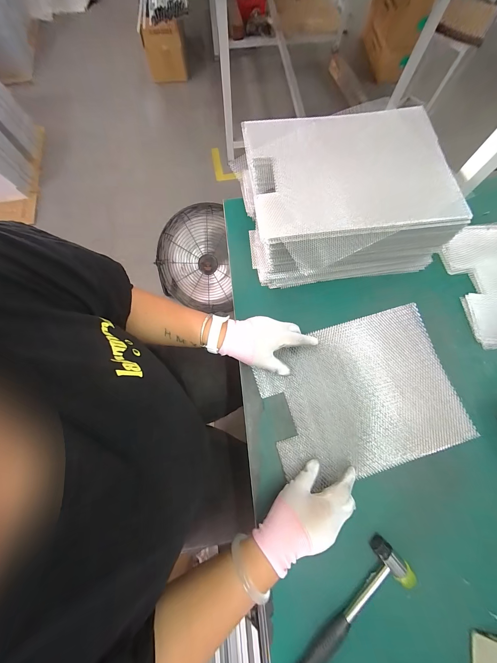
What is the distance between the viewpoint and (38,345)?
0.636 feet

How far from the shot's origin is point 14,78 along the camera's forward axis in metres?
1.59

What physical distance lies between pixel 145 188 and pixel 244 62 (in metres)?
1.12

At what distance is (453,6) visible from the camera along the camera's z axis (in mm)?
1003

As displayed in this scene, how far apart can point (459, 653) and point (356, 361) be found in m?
0.41

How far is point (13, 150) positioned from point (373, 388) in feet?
7.17

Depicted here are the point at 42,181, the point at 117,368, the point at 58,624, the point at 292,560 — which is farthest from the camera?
the point at 42,181

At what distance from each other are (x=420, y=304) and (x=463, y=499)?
359mm

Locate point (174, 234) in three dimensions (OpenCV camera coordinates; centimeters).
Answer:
(-30.0, -39.7, 100.5)

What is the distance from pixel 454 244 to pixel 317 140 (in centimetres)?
35.5

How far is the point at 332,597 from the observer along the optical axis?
0.36m

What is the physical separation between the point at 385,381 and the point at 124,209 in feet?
5.80

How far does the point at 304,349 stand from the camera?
0.45 metres

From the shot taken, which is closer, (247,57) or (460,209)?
(460,209)

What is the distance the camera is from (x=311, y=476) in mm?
373

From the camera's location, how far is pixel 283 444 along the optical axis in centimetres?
41.8

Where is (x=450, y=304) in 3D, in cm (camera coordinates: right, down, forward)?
(40.9, -5.4, 49.9)

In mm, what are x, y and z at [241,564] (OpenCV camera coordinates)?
(-10, 303, 319)

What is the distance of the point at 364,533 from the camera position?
39.1 cm

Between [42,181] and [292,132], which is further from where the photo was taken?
[42,181]

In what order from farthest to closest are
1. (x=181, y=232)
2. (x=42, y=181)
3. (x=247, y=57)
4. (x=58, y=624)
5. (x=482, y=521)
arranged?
(x=247, y=57), (x=42, y=181), (x=181, y=232), (x=482, y=521), (x=58, y=624)

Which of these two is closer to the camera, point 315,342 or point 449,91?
point 315,342

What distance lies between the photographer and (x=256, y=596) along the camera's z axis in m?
0.30
